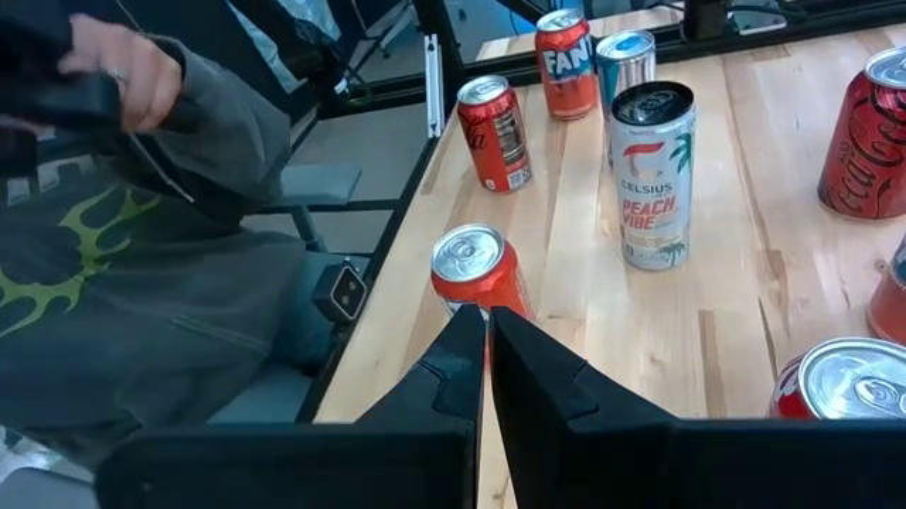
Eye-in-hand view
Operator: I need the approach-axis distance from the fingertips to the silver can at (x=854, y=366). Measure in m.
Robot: 0.073 m
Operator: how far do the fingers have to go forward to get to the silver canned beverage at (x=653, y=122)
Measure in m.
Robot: 0.226 m
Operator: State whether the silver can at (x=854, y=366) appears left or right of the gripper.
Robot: right
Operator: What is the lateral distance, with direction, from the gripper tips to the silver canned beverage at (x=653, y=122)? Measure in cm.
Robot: right 12.6 cm
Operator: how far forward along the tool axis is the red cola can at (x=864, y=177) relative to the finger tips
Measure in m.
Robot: 0.253 m
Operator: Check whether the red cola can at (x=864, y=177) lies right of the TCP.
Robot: yes
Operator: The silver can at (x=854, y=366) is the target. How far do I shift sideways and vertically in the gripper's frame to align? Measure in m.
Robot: right 0.165 m, down 0.062 m
